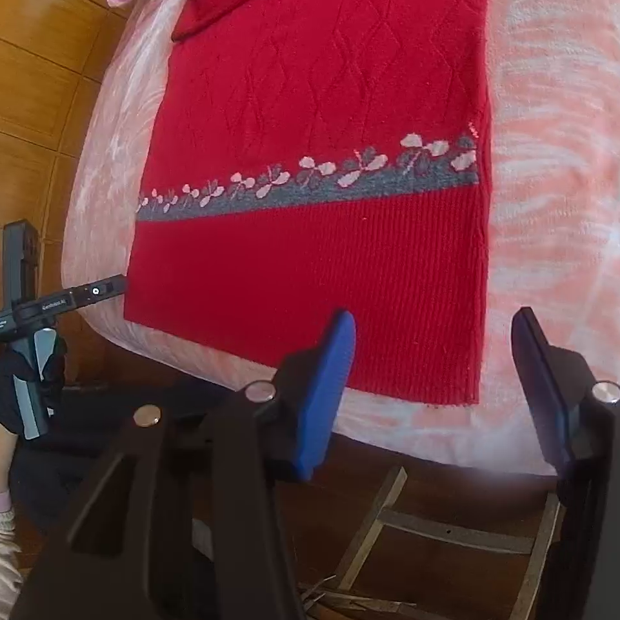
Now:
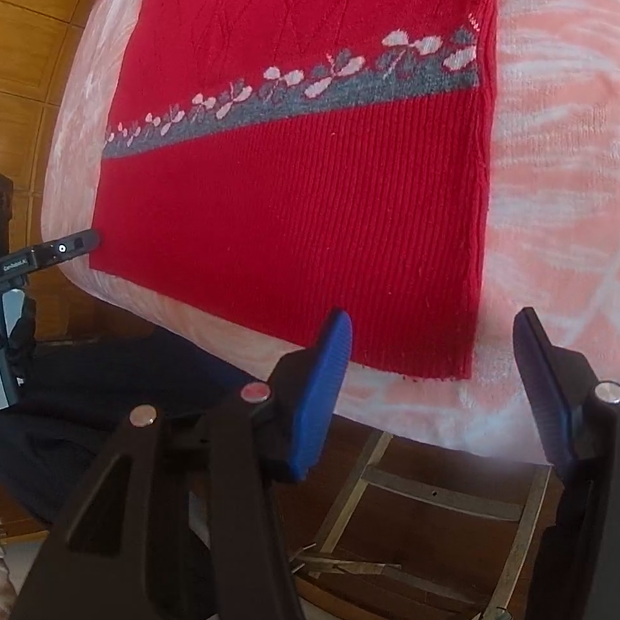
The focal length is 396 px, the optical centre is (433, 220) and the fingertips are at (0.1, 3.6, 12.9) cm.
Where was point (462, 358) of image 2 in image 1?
[472, 388]
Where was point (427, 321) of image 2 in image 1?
[444, 362]
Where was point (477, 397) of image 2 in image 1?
[484, 419]
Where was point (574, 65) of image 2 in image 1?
[552, 162]
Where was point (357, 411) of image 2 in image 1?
[386, 437]
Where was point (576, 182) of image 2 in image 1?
[553, 255]
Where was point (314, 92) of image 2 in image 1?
[346, 183]
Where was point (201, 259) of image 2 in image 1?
[247, 317]
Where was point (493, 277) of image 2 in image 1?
[493, 328]
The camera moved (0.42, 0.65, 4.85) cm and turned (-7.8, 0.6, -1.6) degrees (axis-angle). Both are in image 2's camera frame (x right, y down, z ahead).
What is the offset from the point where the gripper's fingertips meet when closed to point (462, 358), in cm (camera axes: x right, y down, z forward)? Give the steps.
Same point in image 1: (472, 388)
Lens distortion: too large to triangulate
Depth: about 13.4 cm
Right of the camera: about 1.1 cm
Down from the camera: about 4.9 cm
From the fingertips = (right, down, depth) - fingertips = (1.1, 4.9, 13.4) - (0.1, 3.6, 12.9) = (1.0, 1.3, 0.5) cm
Is that point where the fingertips would close? maybe
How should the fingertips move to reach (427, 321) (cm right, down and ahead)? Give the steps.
Same point in image 1: (444, 362)
Lens distortion: too large to triangulate
Depth: about 14.2 cm
Right of the camera = (x - centre x) * depth / focal length = (427 - 433) * 14.2 / 396 = -0.2 cm
Down from the camera = (y - centre y) * depth / focal length = (321 - 220) * 14.2 / 396 = 3.6 cm
From the fingertips = (right, down, depth) - fingertips = (-0.2, 3.6, 14.2) - (0.1, 3.6, 12.9) = (-0.3, 0.0, 1.3) cm
Is that point where the fingertips would close? maybe
